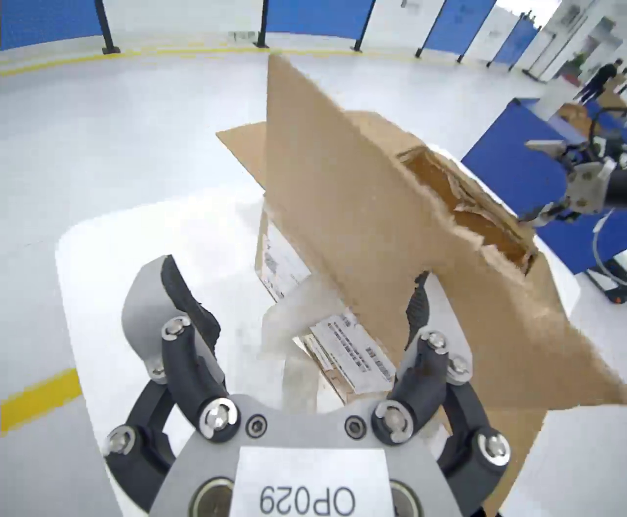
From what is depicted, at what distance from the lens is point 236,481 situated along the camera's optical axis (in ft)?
0.153

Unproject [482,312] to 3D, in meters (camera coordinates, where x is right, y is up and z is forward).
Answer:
(0.085, -0.023, 0.108)

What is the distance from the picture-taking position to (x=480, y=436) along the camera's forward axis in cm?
6.3

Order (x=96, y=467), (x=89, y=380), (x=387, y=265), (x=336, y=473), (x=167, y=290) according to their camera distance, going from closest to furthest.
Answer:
(x=336, y=473)
(x=167, y=290)
(x=387, y=265)
(x=89, y=380)
(x=96, y=467)

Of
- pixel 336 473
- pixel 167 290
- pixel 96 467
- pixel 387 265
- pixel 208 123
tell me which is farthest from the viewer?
pixel 208 123

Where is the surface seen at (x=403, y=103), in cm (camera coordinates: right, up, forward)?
(107.5, 172.8, 243.9)

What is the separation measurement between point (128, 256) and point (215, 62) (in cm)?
253.3

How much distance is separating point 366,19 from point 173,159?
3.249 metres

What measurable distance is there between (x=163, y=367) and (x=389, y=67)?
4.112 meters

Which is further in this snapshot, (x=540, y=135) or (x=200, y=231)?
(x=540, y=135)

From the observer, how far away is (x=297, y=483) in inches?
1.84

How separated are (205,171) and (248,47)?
6.673 ft

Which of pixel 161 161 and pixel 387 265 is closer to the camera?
pixel 387 265

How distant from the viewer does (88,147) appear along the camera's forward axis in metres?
1.222

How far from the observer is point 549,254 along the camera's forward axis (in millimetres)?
582

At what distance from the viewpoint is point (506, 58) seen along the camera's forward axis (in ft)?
13.882

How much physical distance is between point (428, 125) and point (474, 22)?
3147mm

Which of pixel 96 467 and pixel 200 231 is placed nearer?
pixel 200 231

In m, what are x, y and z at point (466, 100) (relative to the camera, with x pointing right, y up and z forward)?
(2.231, 2.247, 3.047)

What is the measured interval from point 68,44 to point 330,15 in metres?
2.641

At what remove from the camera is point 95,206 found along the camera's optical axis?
3.487 ft

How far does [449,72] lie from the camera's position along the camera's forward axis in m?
3.606

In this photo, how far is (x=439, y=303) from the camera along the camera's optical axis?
100mm
